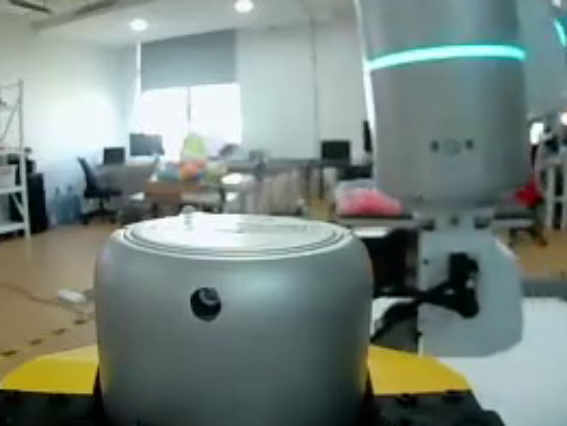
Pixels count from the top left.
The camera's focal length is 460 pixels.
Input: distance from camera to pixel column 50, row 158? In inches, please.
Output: Around 202in.
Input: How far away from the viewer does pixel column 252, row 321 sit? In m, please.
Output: The camera is 0.07m from pixel column 252, row 321.
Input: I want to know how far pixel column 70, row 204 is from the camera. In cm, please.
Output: 546cm.
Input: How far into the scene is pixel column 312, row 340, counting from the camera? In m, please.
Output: Close to 0.07m.
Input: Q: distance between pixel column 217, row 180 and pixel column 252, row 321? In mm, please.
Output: I get 2464mm.
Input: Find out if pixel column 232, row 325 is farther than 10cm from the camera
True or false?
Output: false
